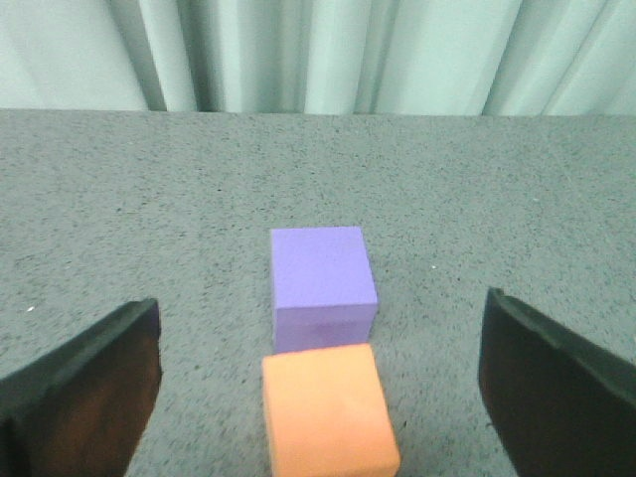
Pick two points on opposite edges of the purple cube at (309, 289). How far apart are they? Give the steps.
Actual span ≈ 6.0 cm
Opposite edges: (273, 291), (374, 287)
Span in the image = √((374 − 273)² + (291 − 287)²) = 101 px
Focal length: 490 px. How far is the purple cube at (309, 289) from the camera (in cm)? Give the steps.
Distance = focal length × actual span ÷ span in the image = 490 × 6.0 ÷ 101 = 29.1 cm
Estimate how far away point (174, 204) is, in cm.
40.5
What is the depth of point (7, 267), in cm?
35.1
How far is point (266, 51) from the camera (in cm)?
47.9
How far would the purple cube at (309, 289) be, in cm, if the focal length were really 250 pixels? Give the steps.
Distance = focal length × actual span ÷ span in the image = 250 × 6.0 ÷ 101 = 14.9 cm
